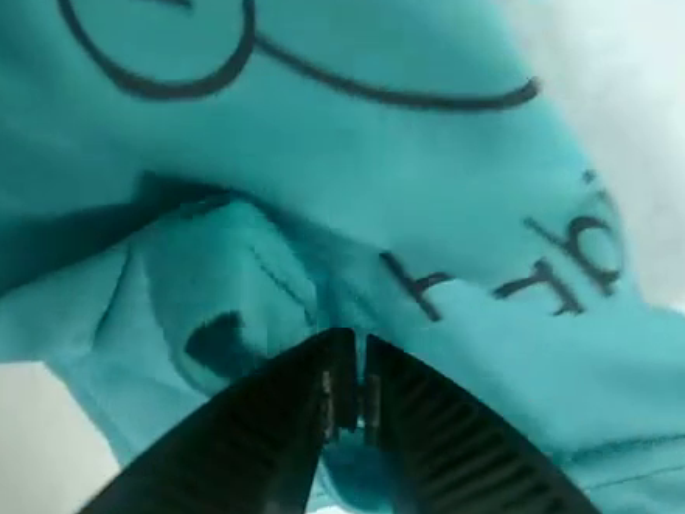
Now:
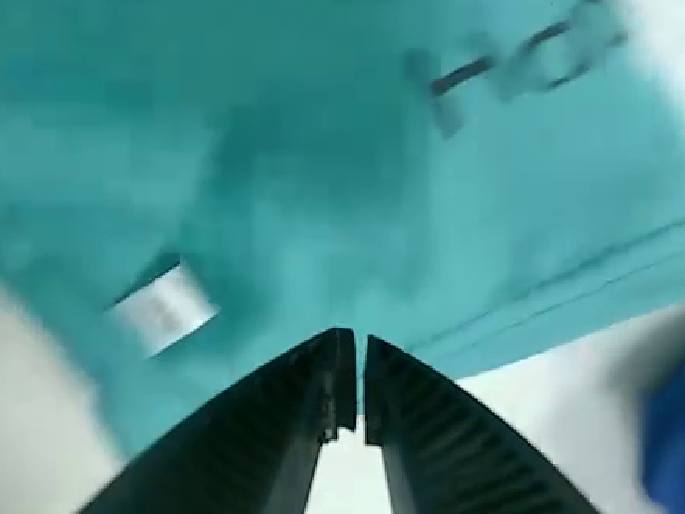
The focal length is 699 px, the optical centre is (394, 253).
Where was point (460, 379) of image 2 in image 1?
hidden
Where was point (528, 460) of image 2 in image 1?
on the gripper
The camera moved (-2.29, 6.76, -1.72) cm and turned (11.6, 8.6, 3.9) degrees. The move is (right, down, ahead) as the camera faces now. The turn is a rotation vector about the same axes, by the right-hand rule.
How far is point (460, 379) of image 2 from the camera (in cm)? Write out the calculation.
Match in image 1: hidden, so can't triangulate
Depth by eye: about 19.2 cm
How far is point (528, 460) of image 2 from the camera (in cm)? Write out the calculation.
Match in image 1: it moves with the camera, so can't triangulate
Depth by eye: about 9.7 cm
